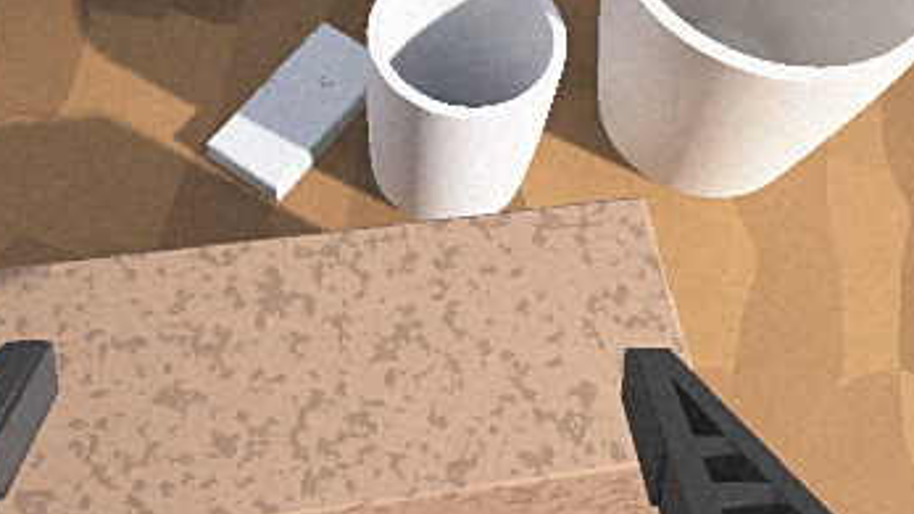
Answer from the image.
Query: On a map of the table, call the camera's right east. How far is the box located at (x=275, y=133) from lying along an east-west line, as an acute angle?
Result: Approximately 56°.
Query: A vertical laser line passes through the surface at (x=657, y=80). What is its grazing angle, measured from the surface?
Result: Approximately 9°.
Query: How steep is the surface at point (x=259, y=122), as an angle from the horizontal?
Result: Approximately 0°.
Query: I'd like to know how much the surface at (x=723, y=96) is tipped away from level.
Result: Approximately 82°.
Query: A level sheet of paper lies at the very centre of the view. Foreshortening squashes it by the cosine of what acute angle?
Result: Approximately 27°.
